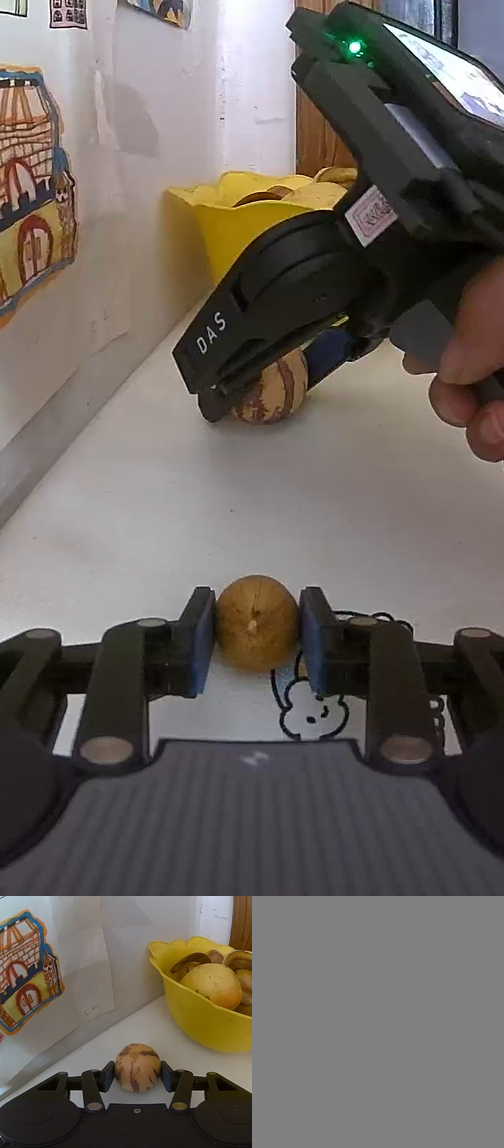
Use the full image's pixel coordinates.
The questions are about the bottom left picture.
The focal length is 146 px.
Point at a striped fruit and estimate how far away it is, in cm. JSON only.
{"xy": [137, 1067], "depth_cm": 12.3}
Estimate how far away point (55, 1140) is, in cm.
3.2
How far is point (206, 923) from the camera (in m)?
0.21
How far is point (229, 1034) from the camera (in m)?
0.12
